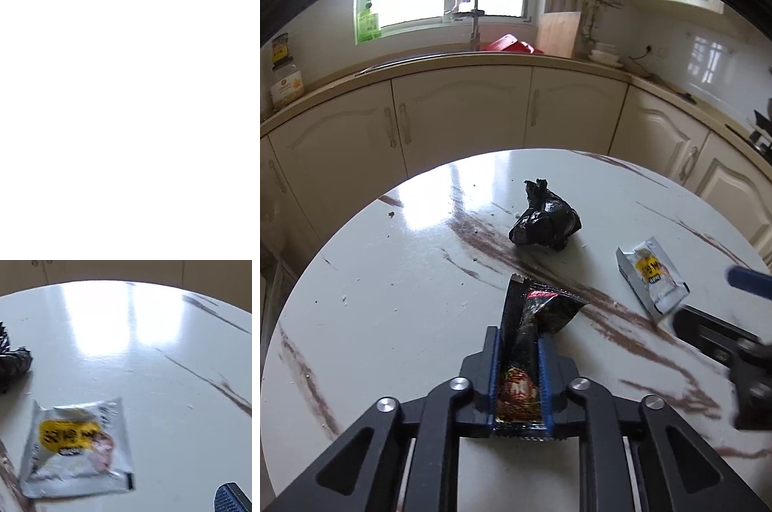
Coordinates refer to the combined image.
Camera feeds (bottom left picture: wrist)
Estimate the camera's range to the silver-and-yellow sachet at (77,450). Give it in centimeters. Round it. Don't use digits.
fifteen centimetres
Which of these is closer to the viewer: the spot at (47,450) or the spot at (127,345)?
the spot at (47,450)
How far into the scene is the spot at (148,408), counting from the camera (centimeters)? Round it. Don't use digits.
seventeen centimetres
What is the distance between the camera and the spot at (59,425) (centimeters)? Round it. Don't use digits.
sixteen centimetres
